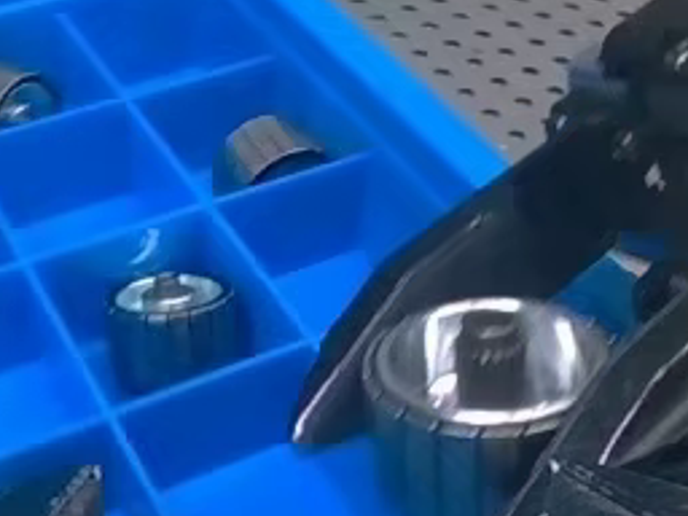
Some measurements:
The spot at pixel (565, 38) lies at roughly 0.424 m from the camera.
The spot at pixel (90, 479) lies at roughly 0.094 m from the camera.
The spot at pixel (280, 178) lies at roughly 0.299 m from the camera.
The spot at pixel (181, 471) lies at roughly 0.239 m from the camera.
